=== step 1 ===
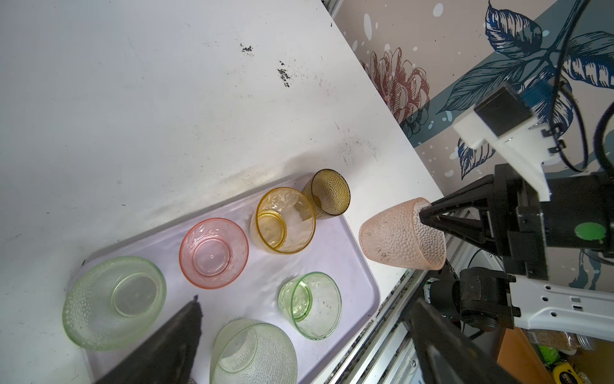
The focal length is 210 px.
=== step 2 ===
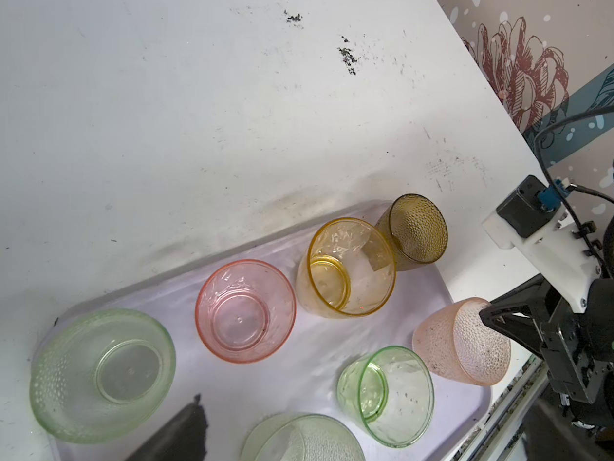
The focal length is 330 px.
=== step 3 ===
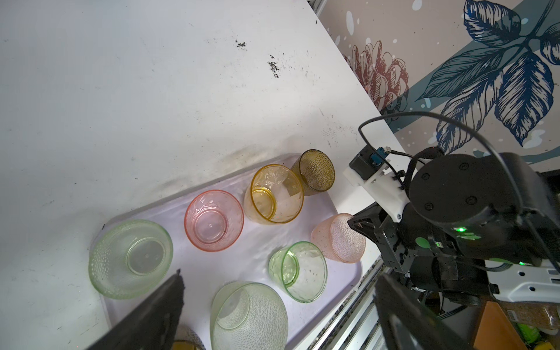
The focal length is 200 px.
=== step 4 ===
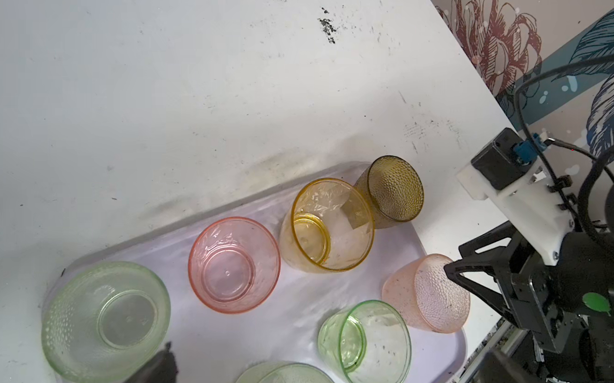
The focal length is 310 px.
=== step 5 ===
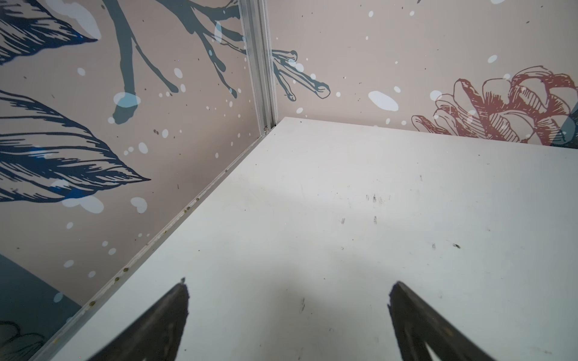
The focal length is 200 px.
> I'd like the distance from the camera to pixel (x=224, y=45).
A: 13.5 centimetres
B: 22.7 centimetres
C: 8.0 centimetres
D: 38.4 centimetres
D
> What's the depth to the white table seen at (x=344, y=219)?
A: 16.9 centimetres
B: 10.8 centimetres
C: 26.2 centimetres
C
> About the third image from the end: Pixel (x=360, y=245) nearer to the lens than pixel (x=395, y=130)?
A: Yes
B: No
A
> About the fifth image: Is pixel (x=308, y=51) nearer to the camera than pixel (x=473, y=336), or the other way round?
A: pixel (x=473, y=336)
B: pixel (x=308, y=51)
A
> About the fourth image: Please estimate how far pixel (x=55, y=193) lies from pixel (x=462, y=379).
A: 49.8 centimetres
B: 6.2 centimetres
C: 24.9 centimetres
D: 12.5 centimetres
A
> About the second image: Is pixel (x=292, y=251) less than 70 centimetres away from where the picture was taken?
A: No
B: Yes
B
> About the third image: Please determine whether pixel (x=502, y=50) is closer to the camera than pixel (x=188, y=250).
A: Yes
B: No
B
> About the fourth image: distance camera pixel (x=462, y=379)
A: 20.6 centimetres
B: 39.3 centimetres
B
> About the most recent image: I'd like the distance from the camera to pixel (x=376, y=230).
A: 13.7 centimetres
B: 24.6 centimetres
B
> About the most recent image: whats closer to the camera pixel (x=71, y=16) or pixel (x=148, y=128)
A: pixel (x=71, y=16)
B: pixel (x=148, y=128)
A
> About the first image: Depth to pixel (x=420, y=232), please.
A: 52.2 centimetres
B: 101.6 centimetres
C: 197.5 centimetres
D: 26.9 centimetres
D
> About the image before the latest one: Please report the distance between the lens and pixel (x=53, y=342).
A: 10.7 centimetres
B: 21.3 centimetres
B
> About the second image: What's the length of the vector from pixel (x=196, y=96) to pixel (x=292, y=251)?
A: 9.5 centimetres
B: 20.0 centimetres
B
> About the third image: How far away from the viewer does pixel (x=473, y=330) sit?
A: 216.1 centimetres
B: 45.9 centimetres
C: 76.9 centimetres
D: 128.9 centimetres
B
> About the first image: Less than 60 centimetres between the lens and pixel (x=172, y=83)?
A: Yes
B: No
A
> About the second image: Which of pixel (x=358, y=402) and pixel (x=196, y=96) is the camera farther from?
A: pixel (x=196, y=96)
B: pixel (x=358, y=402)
A
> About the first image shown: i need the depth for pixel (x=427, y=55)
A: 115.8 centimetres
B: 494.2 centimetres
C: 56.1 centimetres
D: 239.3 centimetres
C
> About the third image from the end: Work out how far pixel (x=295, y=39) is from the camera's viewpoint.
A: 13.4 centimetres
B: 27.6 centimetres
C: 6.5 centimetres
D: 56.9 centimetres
D
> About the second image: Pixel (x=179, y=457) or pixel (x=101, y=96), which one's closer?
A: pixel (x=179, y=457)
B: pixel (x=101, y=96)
A
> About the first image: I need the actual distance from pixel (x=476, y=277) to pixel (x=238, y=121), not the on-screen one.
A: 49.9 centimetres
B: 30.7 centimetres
A
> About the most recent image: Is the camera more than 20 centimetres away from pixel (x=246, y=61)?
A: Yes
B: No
A
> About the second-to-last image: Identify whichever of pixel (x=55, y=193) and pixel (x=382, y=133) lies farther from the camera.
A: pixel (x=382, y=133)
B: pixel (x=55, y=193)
A
